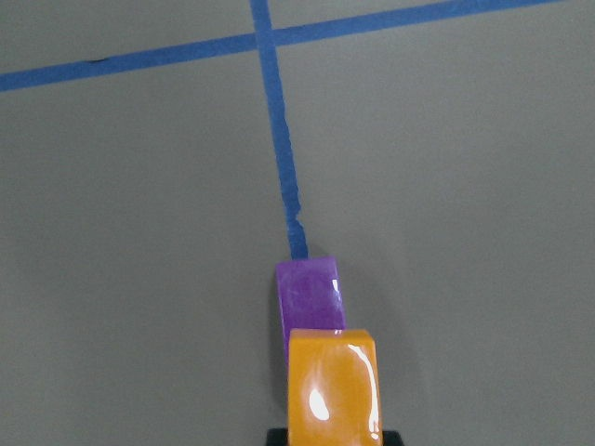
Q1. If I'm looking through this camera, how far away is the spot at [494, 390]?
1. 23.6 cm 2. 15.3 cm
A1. 1. 23.6 cm

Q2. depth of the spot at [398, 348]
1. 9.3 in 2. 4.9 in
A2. 1. 9.3 in

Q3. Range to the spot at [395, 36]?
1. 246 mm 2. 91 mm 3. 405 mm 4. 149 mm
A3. 1. 246 mm

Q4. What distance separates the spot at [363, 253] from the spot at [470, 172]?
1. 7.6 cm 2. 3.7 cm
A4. 1. 7.6 cm

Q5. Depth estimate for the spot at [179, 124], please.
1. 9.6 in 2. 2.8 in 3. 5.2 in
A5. 1. 9.6 in

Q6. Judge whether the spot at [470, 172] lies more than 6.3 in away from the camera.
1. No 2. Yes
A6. 2. Yes

